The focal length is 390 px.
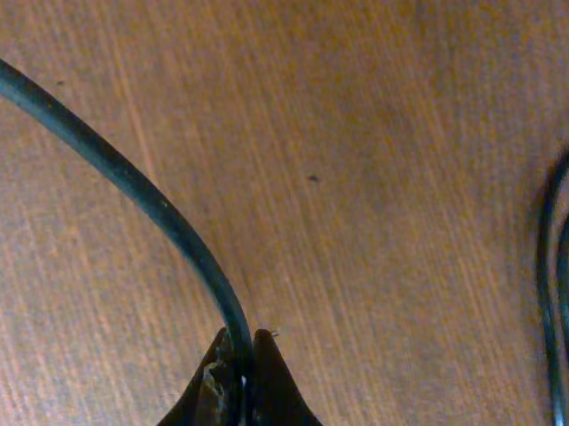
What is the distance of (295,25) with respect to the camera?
0.131 m

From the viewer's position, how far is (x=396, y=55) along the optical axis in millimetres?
136

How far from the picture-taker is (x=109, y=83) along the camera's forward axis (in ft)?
0.396

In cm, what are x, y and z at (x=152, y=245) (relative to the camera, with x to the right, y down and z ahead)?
(-4.2, 1.0, 11.9)

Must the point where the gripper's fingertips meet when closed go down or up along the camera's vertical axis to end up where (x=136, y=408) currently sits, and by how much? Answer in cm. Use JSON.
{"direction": "down", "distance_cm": 2.7}

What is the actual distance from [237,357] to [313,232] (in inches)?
2.35

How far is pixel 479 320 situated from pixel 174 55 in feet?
0.443

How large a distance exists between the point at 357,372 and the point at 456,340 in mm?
35

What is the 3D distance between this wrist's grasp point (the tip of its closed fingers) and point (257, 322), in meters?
0.028

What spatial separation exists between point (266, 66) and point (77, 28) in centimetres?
6.3

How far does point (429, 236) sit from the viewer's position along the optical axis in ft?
0.438

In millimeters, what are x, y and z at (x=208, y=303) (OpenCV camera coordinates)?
(-24, 29, 121)

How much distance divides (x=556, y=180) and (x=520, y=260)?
30 millimetres

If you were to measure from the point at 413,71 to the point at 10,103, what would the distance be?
0.135 metres

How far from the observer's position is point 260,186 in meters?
0.126

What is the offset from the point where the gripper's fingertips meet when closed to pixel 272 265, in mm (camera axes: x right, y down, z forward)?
(5, -17, 30)

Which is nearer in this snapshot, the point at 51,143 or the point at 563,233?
the point at 51,143

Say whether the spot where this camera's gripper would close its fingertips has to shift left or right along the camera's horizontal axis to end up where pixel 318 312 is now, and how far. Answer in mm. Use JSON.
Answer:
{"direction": "right", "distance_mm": 19}

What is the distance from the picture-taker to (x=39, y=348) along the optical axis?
0.112m

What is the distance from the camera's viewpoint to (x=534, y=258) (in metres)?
0.138

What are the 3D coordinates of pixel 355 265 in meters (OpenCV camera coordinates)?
(0.023, 0.017, 0.129)

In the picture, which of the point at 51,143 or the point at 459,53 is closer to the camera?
the point at 51,143

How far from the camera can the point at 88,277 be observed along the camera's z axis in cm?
11.6

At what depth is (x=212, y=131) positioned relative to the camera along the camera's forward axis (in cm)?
12.5
